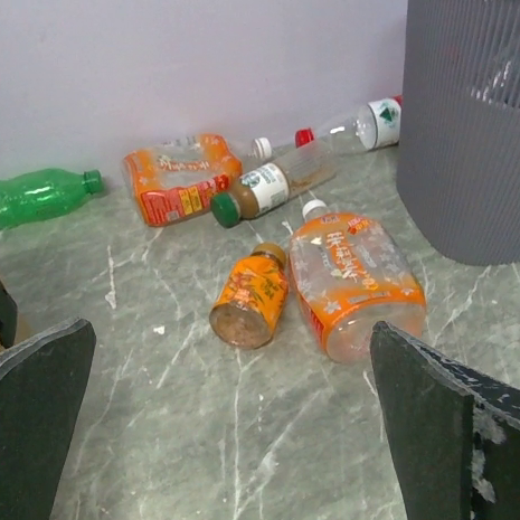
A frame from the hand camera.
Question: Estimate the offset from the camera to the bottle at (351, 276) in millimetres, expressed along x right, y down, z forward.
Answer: [95, 5, 452]

